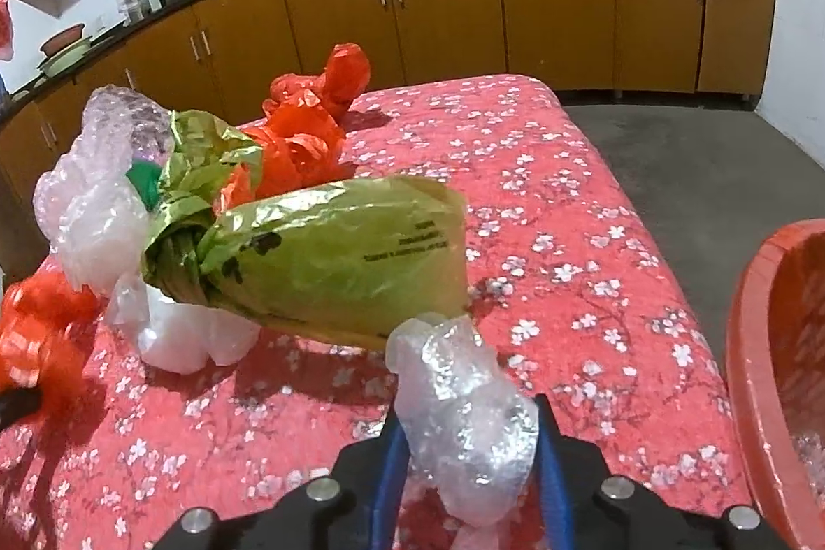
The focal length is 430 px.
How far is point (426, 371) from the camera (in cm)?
9.8
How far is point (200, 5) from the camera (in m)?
1.052
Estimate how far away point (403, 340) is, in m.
0.108
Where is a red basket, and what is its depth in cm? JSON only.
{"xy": [813, 306], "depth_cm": 22.6}
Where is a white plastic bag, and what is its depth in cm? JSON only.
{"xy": [471, 429], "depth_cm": 9.1}
